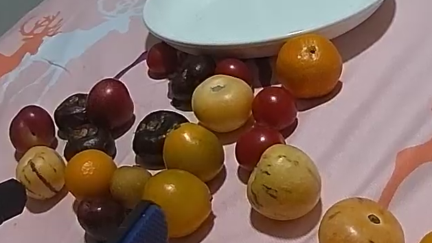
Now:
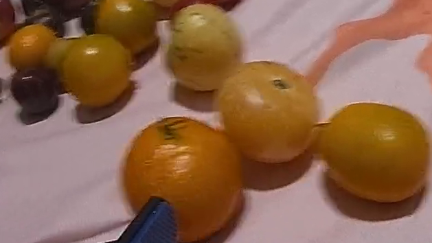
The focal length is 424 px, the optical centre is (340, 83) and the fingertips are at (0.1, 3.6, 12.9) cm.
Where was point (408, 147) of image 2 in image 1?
out of view
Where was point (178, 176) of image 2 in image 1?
out of view
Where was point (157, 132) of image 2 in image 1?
out of view
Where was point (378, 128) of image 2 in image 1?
out of view
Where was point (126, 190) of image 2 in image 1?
out of view
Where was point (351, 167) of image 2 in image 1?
out of view
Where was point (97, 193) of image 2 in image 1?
out of view
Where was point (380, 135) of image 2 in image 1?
out of view
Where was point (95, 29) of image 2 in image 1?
[164, 161]
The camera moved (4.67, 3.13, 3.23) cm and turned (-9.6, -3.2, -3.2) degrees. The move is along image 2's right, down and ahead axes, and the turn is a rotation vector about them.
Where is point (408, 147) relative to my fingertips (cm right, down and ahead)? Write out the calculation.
Same point in image 1: out of view, so can't triangulate
Estimated depth ≈ 13.5 cm
Right of the camera = (x − centre x) × depth ÷ focal length = (408 − 340) × 13.5 ÷ 424 = 2.2 cm
Down from the camera = (y − centre y) × depth ÷ focal length = (147 − 83) × 13.5 ÷ 424 = 2.0 cm
Offset = (right, down, depth) − fingertips = (2.2, 2.0, 13.5) − (0.1, 3.6, 12.9) = (2.1, -1.6, 0.6) cm
Between the fingers? maybe
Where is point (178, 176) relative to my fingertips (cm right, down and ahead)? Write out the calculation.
Same point in image 1: out of view, so can't triangulate
Estimated depth ≈ 12.5 cm
Right of the camera ≈ -5.1 cm
Down from the camera ≈ 3.0 cm
Offset = (right, down, depth) − fingertips = (-5.1, 3.0, 12.5) − (0.1, 3.6, 12.9) = (-5.2, -0.6, -0.4) cm
Between the fingers? no
